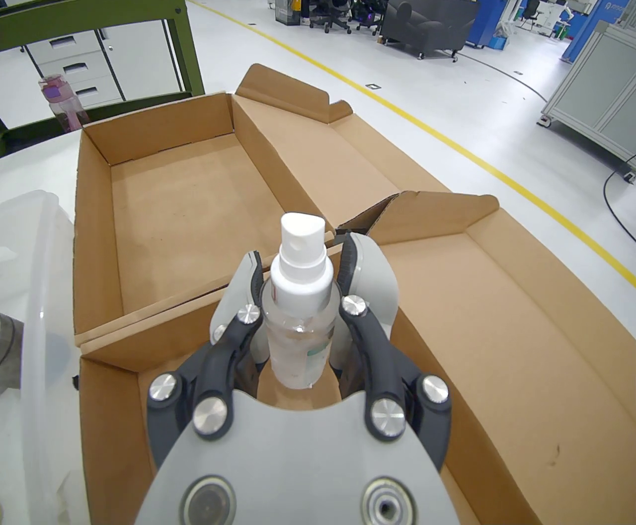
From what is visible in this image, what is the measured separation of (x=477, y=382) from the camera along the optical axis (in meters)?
0.15

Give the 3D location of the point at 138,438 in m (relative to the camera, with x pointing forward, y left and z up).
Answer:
(0.168, 0.130, -0.140)

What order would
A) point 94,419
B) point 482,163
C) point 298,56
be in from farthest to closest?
point 298,56 → point 482,163 → point 94,419

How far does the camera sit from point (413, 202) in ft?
0.68

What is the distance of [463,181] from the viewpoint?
135.3cm

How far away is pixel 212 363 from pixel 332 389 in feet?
0.54

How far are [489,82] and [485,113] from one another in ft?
3.46

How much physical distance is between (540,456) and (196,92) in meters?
0.83

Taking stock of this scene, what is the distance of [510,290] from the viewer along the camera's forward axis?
255mm

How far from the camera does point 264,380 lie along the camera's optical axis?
206 millimetres

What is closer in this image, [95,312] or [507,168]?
[95,312]

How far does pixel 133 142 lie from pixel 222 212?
19.5 cm

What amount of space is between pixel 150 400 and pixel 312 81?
8.446 ft

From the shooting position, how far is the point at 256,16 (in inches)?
144.48

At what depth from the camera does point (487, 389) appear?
0.499 feet

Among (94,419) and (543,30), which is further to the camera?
(543,30)

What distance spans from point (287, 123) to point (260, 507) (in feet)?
1.36

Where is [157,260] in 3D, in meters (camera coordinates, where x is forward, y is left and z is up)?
(0.270, 0.175, -0.009)

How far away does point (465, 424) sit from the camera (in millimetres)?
146

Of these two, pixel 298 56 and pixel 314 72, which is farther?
pixel 298 56

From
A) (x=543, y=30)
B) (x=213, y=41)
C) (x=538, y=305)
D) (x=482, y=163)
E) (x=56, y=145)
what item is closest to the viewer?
(x=538, y=305)

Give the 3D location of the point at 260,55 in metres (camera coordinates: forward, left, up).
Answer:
(2.461, 0.533, 2.118)

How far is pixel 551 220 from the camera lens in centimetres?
122.4
